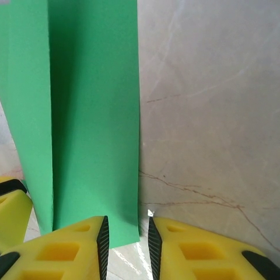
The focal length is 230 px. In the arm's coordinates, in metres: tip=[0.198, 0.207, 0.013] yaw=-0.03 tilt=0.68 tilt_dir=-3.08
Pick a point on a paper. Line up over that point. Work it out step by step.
Paper: at (93, 128)
Where the gripper would land: (135, 220)
Gap right in the picture ~ -0.017 m
Gap up in the picture ~ 0.039 m
Picture right, in the arm's axes = (cos(yaw), sin(yaw)) = (cos(-0.03), sin(-0.03)) = (1.000, -0.030)
Picture up, in the arm's axes = (-sin(yaw), cos(yaw)) = (0.030, 1.000)
Move = gap right * picture right + gap up * picture up = -0.017 * (1.000, -0.030) + 0.039 * (0.030, 1.000) = (-0.016, 0.040) m
Target = tip + move = (0.198, 0.207) + (-0.016, 0.040) = (0.182, 0.247) m
Distance to move = sqrt((-0.016)**2 + 0.040**2) = 0.043 m
Lined up before moving (within 0.02 m)? 0.043 >= 0.02, so no
